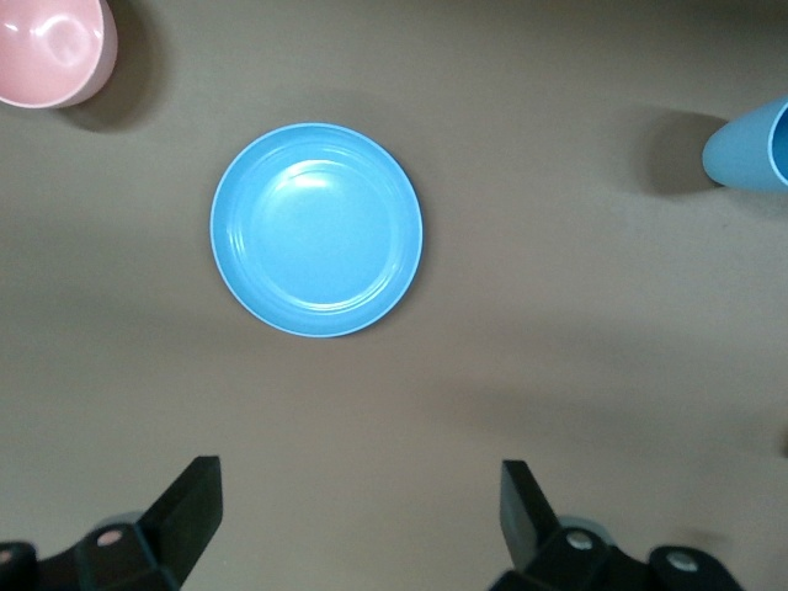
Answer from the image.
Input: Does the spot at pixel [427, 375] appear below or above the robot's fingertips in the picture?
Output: above
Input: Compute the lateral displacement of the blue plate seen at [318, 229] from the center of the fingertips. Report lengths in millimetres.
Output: 63 left
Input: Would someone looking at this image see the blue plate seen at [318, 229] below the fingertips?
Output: no
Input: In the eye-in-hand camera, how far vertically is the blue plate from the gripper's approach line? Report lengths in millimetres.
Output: 90 up
